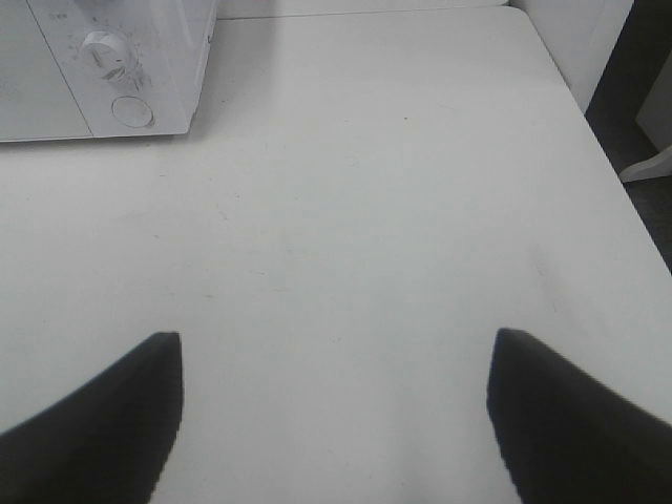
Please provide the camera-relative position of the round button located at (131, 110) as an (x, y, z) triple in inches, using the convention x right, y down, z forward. -7.4, -4.4, 19.3
